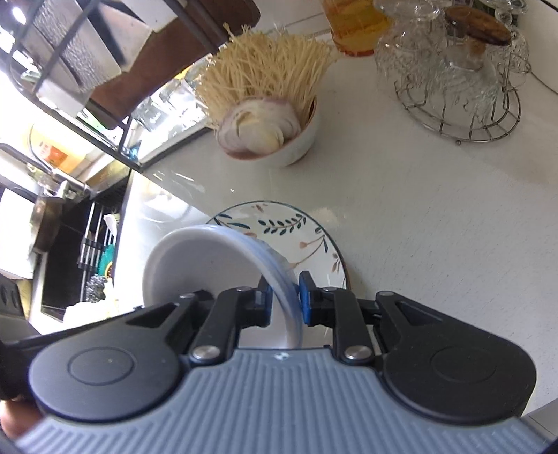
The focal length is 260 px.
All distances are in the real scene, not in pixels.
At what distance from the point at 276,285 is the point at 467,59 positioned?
0.228m

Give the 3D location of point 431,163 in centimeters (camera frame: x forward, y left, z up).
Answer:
(23.0, -15.2, 5.2)

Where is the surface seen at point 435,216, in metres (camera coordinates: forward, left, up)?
(0.211, -0.143, -0.002)

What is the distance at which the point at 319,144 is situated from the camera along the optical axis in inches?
11.75

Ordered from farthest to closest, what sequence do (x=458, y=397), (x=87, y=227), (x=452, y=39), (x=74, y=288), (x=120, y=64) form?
(x=74, y=288), (x=87, y=227), (x=120, y=64), (x=452, y=39), (x=458, y=397)

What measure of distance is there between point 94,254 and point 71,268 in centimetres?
41.0

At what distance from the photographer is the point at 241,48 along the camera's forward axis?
0.244 m

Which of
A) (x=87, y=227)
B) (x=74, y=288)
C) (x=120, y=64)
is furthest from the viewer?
(x=74, y=288)

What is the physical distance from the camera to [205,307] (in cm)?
8.8

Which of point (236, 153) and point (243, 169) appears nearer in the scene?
point (236, 153)

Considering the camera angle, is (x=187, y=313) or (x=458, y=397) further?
(x=187, y=313)

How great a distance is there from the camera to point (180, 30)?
11.55 inches

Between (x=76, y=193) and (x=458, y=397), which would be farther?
(x=76, y=193)

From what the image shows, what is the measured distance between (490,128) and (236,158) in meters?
0.283

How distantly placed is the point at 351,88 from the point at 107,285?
20.71 inches

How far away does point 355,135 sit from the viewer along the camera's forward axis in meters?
0.282

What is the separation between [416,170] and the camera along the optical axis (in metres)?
0.235

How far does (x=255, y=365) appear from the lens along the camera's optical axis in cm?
5.1

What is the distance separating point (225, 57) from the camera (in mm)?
248

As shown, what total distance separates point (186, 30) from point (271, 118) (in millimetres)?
246

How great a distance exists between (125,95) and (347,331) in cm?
51.4

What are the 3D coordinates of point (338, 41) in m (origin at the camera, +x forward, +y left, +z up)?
(0.331, -0.086, 0.269)

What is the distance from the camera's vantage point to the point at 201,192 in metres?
0.356
